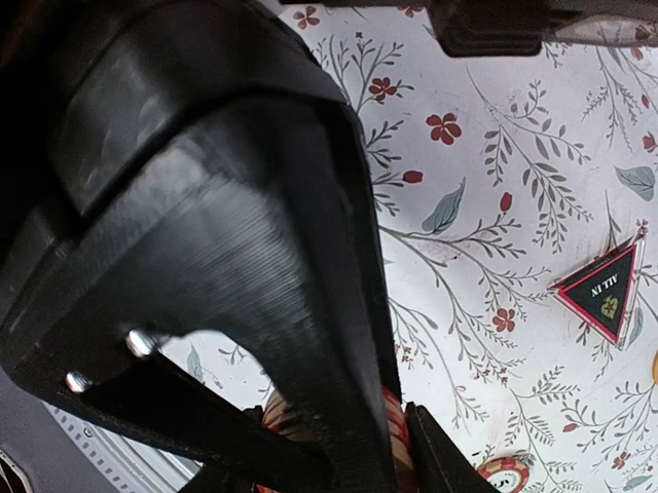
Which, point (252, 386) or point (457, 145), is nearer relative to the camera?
point (457, 145)

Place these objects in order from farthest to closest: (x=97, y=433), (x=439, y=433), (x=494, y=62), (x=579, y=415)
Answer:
(x=97, y=433)
(x=579, y=415)
(x=494, y=62)
(x=439, y=433)

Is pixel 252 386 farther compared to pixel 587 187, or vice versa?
pixel 252 386

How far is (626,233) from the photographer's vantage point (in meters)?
0.15

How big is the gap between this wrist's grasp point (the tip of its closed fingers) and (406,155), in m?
0.12

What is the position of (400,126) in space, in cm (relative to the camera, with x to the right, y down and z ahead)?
(3.4, -5.7, 16.3)

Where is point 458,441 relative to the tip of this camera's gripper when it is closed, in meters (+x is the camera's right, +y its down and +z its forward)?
(0.078, 0.070, 0.092)

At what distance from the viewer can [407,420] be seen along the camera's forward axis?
0.271 ft

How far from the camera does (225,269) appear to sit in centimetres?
3.1

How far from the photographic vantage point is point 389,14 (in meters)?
0.15

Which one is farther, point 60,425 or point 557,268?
point 60,425

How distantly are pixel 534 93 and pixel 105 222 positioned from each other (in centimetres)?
18.9

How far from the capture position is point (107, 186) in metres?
0.03

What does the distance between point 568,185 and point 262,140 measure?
18.1 cm

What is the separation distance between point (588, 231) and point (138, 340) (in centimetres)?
20.1

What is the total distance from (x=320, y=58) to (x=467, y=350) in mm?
173

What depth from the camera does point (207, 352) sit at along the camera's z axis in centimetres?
20.2

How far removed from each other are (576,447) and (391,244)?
0.20 metres

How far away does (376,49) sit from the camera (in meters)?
0.16

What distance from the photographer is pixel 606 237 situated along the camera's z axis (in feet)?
0.50

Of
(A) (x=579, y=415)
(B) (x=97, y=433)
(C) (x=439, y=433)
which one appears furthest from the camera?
(B) (x=97, y=433)

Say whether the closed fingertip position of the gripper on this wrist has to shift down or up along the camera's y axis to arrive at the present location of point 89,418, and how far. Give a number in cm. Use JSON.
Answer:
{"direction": "up", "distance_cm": 2.3}

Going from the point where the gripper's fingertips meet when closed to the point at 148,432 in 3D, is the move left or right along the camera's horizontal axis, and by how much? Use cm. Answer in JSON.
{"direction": "left", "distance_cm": 3.2}

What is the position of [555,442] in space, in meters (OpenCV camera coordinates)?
(0.150, 0.132, 0.175)

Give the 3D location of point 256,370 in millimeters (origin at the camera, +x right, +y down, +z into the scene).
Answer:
(-44, 75, 197)

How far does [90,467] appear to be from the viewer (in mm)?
254

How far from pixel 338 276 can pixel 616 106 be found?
204mm
